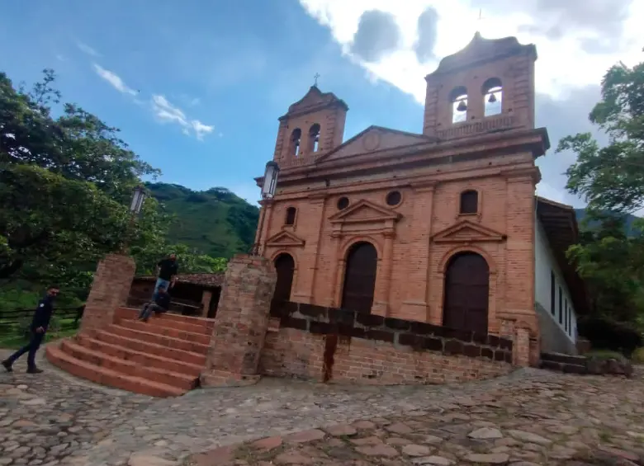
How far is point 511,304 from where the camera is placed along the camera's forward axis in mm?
10758

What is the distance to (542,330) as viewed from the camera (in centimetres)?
1162

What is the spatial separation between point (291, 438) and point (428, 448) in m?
1.36

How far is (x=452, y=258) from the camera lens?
500 inches

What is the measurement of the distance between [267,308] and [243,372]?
1.18 meters

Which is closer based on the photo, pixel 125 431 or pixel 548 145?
pixel 125 431

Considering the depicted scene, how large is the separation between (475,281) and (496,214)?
2277mm

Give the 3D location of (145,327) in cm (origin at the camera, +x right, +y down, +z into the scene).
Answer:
(-407, 219, 876)

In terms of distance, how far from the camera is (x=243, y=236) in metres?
59.3

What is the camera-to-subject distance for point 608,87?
32.9ft

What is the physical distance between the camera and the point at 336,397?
595 centimetres

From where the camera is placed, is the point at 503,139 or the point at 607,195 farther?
the point at 503,139

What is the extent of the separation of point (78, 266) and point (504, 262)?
57.2 feet

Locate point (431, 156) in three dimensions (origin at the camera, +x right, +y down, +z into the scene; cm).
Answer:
(402, -282, 1395)

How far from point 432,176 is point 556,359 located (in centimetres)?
698

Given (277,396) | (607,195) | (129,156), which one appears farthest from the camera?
(129,156)

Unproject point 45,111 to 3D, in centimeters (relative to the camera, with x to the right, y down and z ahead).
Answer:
(-1201, -528, 1650)

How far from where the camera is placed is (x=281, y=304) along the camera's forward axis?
23.9 ft

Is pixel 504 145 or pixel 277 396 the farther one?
pixel 504 145

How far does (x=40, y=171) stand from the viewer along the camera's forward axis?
42.8 feet

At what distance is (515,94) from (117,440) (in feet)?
47.7

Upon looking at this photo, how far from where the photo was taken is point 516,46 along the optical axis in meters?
13.6

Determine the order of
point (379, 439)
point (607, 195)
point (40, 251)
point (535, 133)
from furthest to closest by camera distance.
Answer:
point (40, 251), point (535, 133), point (607, 195), point (379, 439)
